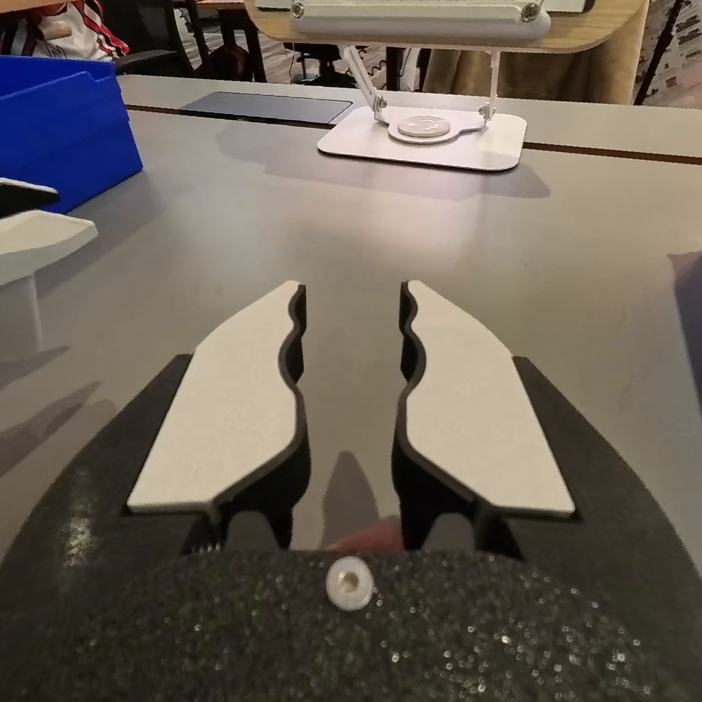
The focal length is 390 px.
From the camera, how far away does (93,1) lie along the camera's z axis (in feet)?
3.205

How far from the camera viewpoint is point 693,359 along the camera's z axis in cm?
21.7

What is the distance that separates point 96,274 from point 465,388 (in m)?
0.318

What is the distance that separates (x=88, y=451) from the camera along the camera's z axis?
0.237 feet

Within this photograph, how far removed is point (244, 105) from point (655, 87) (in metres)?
2.137

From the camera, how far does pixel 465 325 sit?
0.103 meters

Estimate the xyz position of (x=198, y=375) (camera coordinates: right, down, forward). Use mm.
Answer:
(-34, 5, 88)

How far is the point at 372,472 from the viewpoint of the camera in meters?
0.187

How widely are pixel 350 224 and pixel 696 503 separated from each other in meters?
0.277

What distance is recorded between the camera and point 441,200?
1.131 feet

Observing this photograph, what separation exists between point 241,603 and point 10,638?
0.029 metres

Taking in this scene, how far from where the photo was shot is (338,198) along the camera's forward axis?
0.357m

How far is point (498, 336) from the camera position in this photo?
23.7cm

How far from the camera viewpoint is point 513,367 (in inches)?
3.56

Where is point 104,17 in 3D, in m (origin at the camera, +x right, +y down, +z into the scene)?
(-0.863, -1.173, 1.262)

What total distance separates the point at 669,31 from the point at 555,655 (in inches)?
80.66

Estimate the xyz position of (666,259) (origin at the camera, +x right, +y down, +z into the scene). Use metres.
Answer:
(0.228, -0.067, 0.273)
